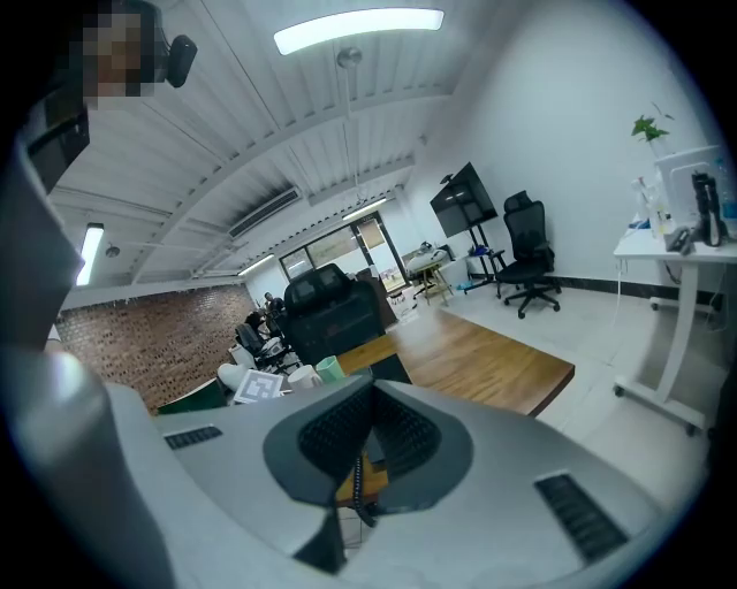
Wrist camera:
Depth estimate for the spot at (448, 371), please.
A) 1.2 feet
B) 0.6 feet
A
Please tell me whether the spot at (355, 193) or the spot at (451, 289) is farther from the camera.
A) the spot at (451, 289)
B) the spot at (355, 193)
B
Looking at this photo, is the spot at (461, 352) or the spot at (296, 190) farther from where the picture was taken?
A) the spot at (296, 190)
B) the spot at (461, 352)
A
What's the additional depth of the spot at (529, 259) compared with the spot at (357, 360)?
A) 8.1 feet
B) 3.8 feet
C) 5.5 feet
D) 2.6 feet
D
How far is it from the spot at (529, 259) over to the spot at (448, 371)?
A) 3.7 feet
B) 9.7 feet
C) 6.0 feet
C
